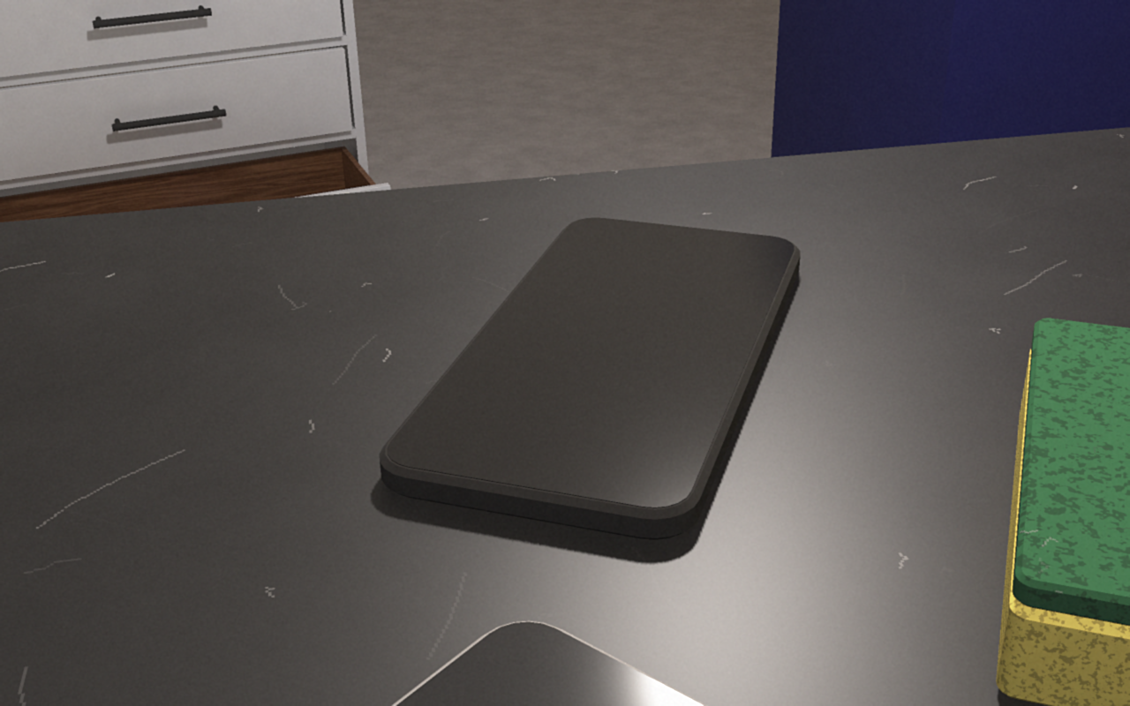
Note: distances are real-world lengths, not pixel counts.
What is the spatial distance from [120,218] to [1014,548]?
0.327 meters

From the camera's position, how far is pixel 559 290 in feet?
1.251

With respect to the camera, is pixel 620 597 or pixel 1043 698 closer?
pixel 1043 698

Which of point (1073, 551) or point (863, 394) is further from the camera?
point (863, 394)

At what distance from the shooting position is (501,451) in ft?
1.003

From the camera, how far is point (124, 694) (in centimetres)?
24.8

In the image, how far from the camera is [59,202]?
2028mm

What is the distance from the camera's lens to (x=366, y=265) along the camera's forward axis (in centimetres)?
42.0

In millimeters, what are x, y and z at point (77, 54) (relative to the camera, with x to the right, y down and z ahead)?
(-699, -428, 1898)

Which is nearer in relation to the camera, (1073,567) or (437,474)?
(1073,567)

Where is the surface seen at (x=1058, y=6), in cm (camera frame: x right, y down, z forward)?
(55.3, -38.8, 148.5)

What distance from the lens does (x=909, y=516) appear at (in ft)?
0.966

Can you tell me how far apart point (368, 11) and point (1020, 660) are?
4094mm

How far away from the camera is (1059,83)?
1.530 metres

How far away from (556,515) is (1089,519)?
109 millimetres

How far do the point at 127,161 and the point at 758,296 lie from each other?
1.787 m

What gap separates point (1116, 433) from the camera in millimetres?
271
